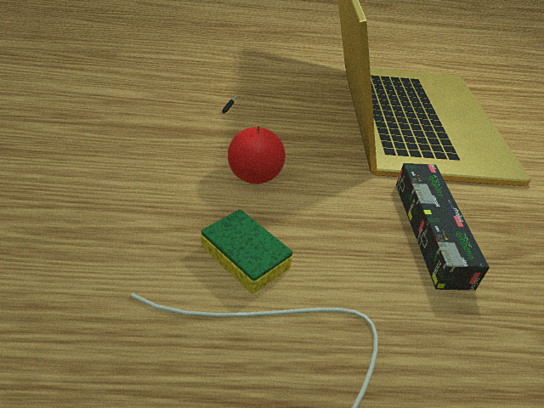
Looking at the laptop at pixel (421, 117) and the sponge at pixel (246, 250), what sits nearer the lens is the sponge.
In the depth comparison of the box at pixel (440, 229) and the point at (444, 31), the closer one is the box at pixel (440, 229).
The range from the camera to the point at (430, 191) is 543 mm.
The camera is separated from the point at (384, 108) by 749 mm.
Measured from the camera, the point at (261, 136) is 551 mm away.
